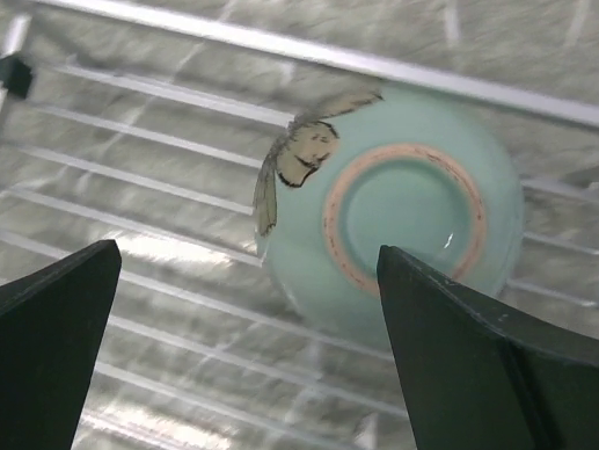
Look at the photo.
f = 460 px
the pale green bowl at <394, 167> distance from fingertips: 6 centimetres.
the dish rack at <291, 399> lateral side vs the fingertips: Right.
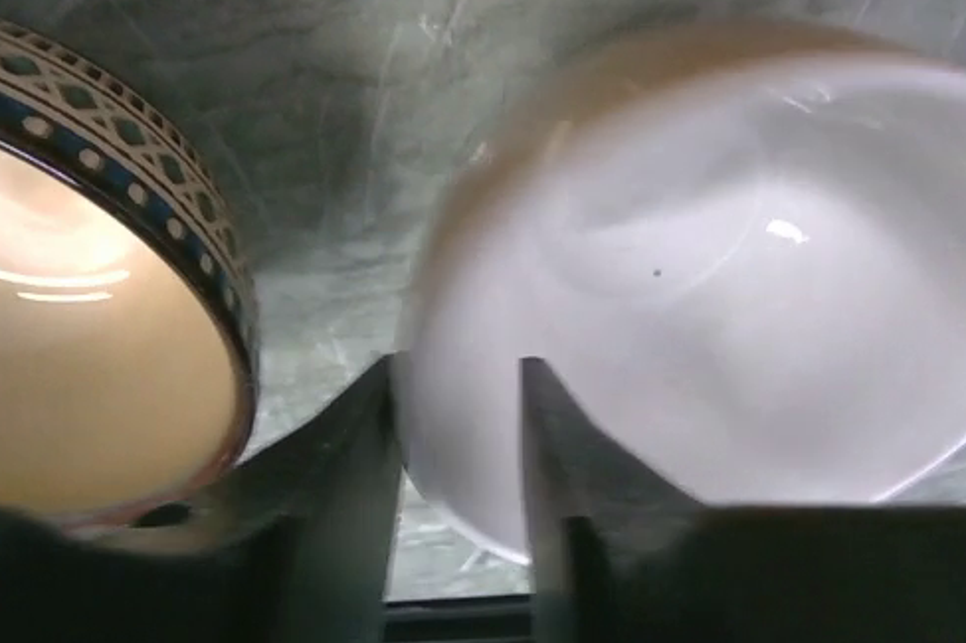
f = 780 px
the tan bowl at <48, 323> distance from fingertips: 10 centimetres.
